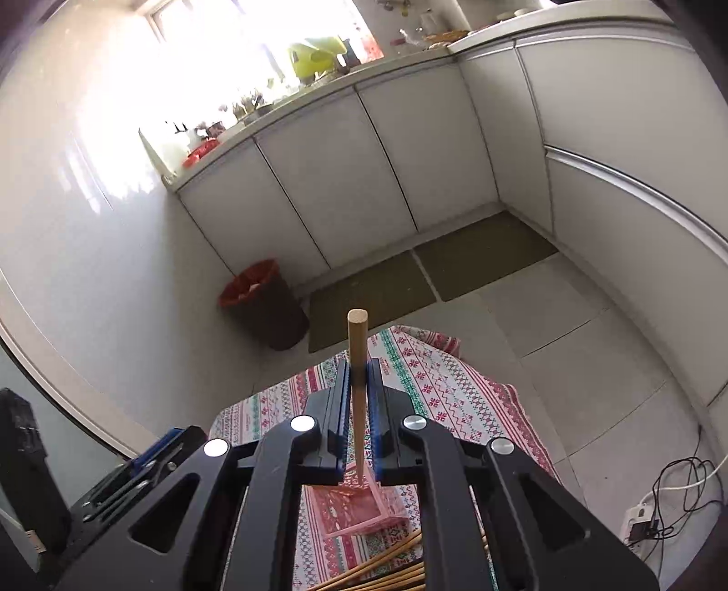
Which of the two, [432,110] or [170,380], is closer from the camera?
[170,380]

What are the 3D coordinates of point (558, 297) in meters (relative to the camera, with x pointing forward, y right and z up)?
(0.692, 0.601, 0.011)

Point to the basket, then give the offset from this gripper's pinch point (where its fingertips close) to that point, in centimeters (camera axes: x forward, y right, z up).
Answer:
[345, 508], offset (14.0, -1.8, -21.3)

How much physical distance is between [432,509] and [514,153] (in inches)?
40.18

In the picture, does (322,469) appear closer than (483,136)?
Yes

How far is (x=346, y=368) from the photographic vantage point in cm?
11.6

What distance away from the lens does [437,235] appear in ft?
3.786

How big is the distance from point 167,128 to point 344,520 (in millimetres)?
1499

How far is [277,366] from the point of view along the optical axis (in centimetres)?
102.3

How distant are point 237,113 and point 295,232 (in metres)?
0.868

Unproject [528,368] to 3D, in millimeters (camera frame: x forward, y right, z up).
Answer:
(599, 425, -170)

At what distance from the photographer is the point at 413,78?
74.3 cm

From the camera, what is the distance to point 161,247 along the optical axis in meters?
0.755

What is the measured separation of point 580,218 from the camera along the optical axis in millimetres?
566

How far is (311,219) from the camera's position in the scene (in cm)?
104.9

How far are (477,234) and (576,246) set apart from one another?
0.476m

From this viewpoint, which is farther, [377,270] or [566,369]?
[377,270]

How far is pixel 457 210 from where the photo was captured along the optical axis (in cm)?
108.3
